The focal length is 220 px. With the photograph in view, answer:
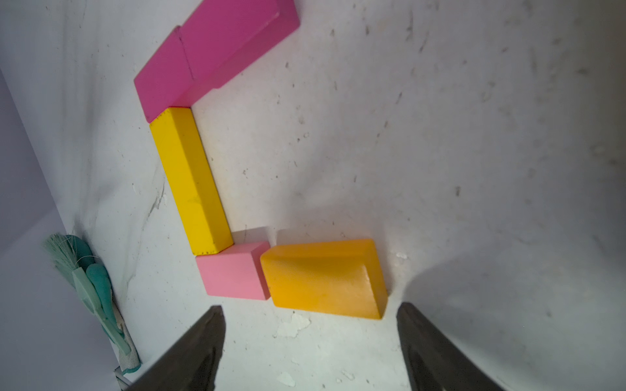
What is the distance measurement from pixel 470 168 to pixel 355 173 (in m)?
0.043

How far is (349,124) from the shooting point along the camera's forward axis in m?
0.096

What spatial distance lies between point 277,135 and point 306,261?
0.062 meters

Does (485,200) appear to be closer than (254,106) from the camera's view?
Yes

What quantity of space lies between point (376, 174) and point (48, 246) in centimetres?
47.8

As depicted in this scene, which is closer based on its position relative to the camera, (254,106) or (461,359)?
(461,359)

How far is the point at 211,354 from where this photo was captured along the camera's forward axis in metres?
0.084

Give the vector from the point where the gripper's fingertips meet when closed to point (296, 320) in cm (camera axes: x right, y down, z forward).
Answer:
(-0.9, 2.7, 4.7)

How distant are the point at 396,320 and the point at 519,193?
0.237 ft

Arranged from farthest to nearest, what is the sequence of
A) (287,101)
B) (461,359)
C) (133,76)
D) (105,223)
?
(105,223) → (133,76) → (287,101) → (461,359)

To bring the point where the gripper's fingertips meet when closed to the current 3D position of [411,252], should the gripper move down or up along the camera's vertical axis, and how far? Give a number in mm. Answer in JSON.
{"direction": "up", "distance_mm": 26}

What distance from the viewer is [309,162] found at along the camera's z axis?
0.111m

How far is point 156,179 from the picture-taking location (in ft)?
0.635

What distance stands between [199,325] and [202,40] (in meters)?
0.121

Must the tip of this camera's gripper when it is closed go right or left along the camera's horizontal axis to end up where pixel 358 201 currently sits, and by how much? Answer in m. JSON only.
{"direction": "right", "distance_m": 0.022}

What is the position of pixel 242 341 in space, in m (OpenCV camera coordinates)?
(-0.055, 0.116, 0.181)

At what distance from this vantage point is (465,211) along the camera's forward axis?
0.082m

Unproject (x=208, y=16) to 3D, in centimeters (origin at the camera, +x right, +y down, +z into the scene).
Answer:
(-4.8, -7.8, 10.5)

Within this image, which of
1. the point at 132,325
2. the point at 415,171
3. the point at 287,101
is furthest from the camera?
the point at 132,325

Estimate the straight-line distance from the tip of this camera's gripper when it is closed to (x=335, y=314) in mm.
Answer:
15

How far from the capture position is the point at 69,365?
43.3 cm

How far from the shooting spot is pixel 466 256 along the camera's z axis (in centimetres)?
8.5

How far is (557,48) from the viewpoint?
0.062 metres

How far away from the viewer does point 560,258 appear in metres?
0.071

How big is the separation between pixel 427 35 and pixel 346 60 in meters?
0.030

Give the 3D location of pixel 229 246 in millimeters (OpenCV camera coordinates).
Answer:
(-55, 36, 152)

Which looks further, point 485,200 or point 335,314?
point 335,314
